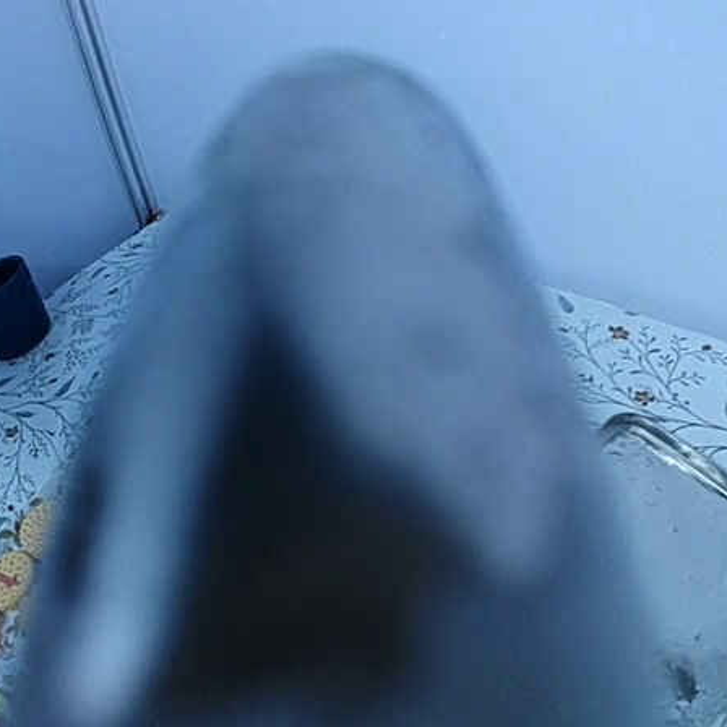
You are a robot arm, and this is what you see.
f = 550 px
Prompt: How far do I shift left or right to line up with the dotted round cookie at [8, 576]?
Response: left: 22.4 centimeters

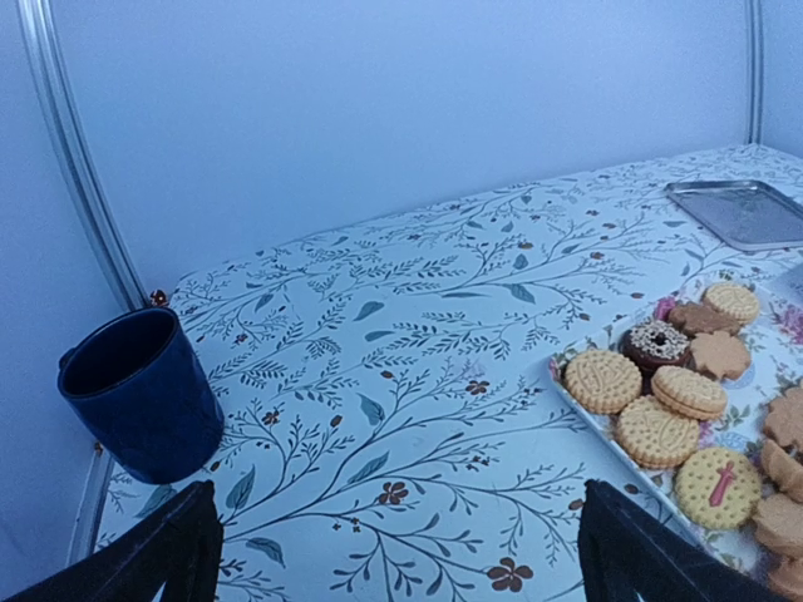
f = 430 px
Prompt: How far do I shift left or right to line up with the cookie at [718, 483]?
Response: right: 15.7 centimeters

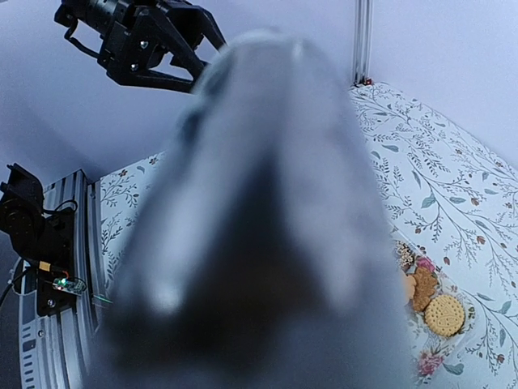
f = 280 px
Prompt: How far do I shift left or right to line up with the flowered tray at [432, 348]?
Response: right: 17.7 centimeters

